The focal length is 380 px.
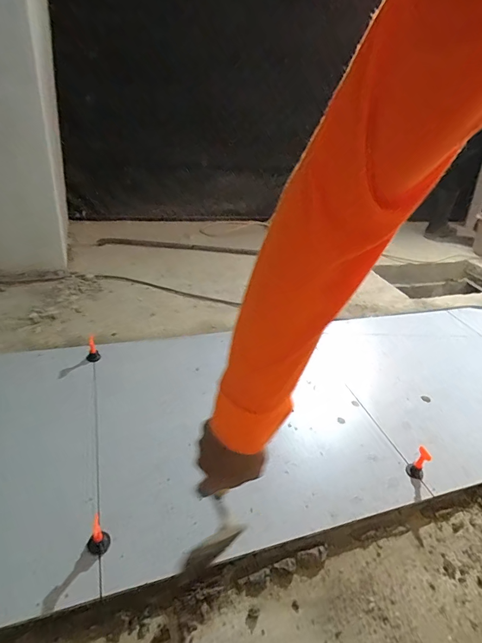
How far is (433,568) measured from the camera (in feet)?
2.118

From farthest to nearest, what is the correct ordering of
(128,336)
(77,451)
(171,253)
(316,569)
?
(171,253) > (128,336) > (77,451) > (316,569)

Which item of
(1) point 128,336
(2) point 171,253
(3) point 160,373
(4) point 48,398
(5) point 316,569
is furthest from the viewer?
(2) point 171,253

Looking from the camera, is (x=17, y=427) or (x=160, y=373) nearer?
(x=17, y=427)

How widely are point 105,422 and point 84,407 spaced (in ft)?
0.220

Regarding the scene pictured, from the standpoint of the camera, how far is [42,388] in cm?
84.9

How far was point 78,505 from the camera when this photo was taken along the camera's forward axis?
66.2 centimetres

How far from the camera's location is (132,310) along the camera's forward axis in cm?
123.2

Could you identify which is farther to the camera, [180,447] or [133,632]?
[180,447]

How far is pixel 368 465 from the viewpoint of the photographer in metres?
0.781

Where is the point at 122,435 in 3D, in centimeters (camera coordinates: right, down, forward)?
(-24.3, 23.4, 78.6)

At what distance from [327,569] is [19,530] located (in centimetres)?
50.5

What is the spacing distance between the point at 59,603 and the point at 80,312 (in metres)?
0.805

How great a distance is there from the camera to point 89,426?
79.3 cm

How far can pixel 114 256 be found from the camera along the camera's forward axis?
1.507 metres

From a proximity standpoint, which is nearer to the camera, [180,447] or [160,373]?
[180,447]

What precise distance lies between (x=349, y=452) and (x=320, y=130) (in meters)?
0.689

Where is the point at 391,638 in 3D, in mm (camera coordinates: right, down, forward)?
(216, 457, 549)

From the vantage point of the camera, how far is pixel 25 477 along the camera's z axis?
0.679 metres

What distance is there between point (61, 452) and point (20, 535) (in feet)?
0.497

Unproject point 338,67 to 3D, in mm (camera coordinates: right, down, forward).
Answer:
(238, -621, 932)

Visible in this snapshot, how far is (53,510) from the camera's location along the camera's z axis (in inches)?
25.61

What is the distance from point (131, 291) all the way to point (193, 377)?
53.0 cm
